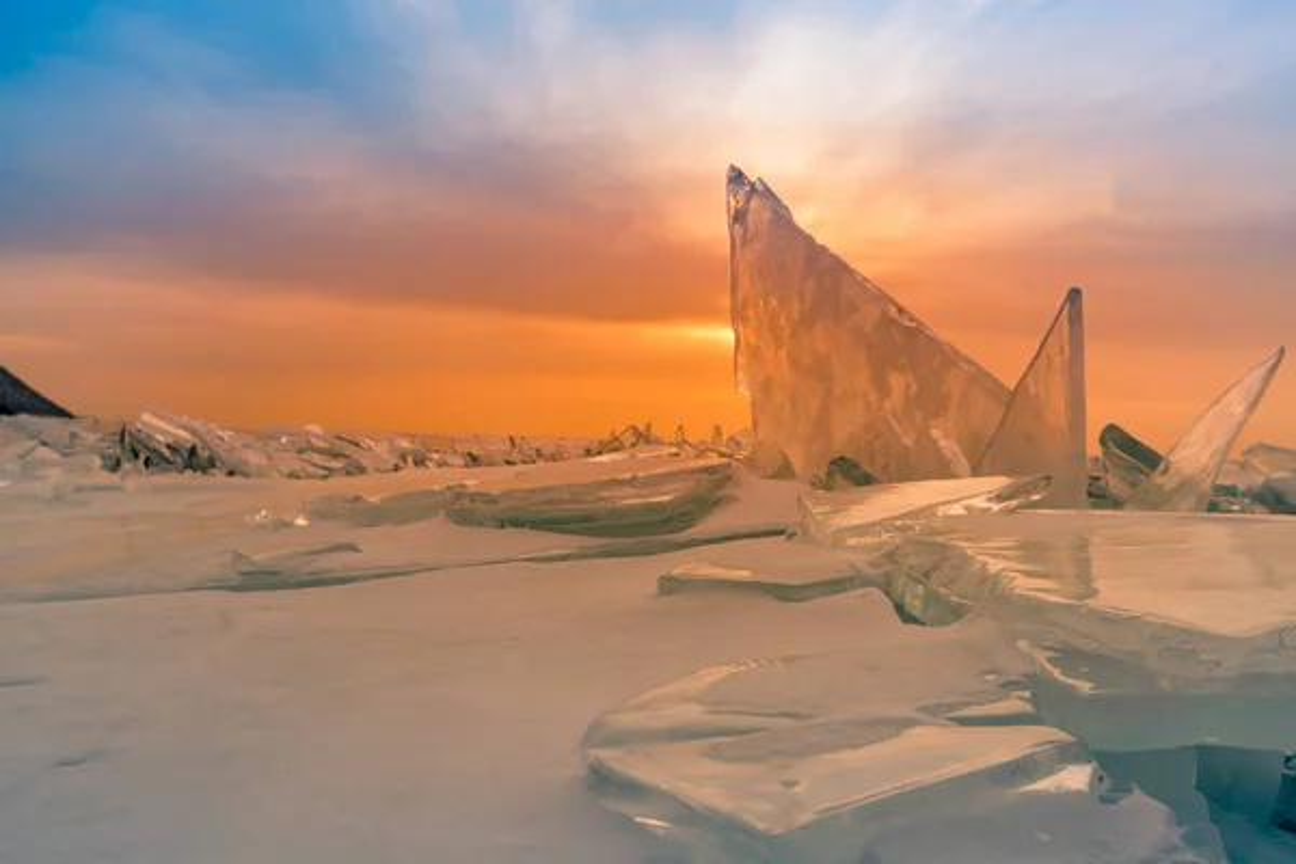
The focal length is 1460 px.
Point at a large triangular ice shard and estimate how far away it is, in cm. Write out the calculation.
Position in the image: (845, 357)
Endpoints: (729, 212), (964, 474)
Span in the image = √((964 − 729)² + (474 − 212)²) = 352 px
Actual span ≈ 115.0 cm
Depth = focal length × actual span ÷ span in the image = 1460 × 115.0 ÷ 352 = 477.0 cm
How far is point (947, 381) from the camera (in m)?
4.561
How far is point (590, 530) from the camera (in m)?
3.855
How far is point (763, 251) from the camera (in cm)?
508.0
